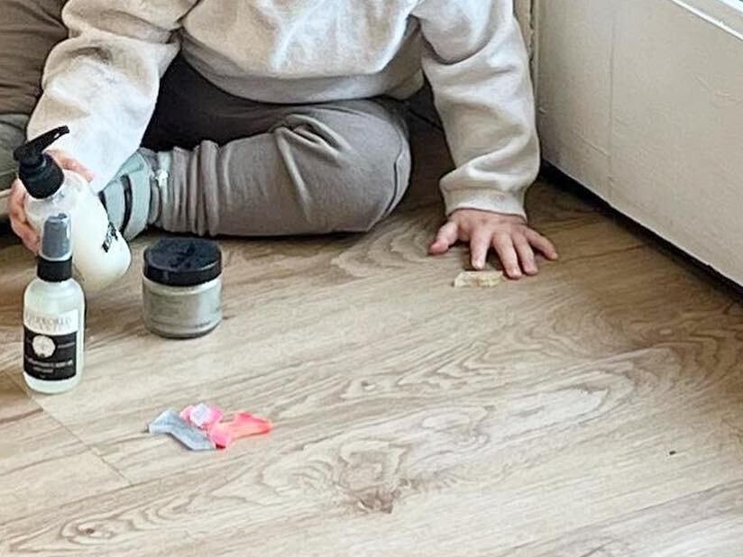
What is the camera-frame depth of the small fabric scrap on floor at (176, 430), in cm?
177.1
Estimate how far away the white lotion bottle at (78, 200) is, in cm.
191.1
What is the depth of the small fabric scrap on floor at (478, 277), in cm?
199.8
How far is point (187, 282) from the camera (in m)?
1.896
